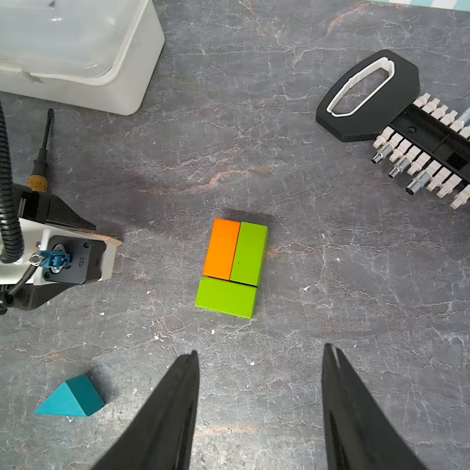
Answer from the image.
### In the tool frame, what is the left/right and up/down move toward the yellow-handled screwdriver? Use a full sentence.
In the wrist camera view, aligning the jaws with the yellow-handled screwdriver takes a move of 292mm left and 2mm up.

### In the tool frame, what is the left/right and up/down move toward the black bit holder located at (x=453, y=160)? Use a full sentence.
In the wrist camera view, aligning the jaws with the black bit holder takes a move of 222mm right and 15mm up.

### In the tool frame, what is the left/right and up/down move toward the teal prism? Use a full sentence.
In the wrist camera view, aligning the jaws with the teal prism takes a move of 185mm left and 173mm down.

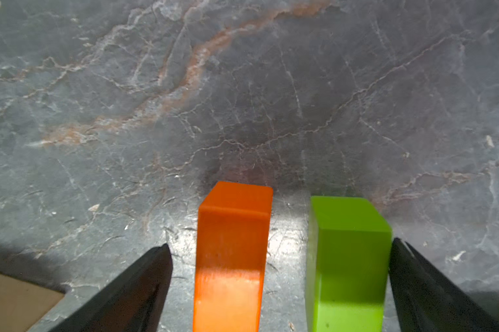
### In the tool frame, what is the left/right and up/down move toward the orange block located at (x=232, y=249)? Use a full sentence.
In the wrist camera view, aligning the jaws with the orange block located at (x=232, y=249) takes a move of 22mm left and 10mm up.

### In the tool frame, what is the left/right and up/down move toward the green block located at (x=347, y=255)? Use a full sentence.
In the wrist camera view, aligning the jaws with the green block located at (x=347, y=255) takes a move of 24mm right and 12mm up.

